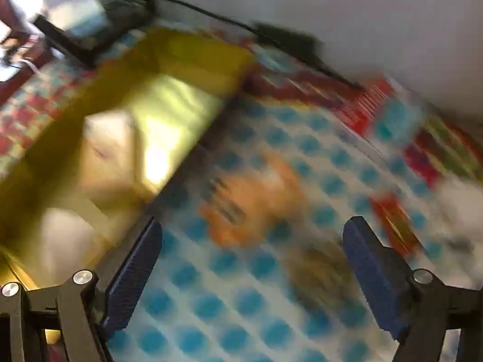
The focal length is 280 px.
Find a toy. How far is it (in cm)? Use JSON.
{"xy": [246, 203], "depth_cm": 19.9}
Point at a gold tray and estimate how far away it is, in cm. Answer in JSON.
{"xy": [54, 217], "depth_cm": 18.5}
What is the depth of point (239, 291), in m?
0.201
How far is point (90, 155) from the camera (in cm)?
23.0
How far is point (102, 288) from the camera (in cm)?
6.4
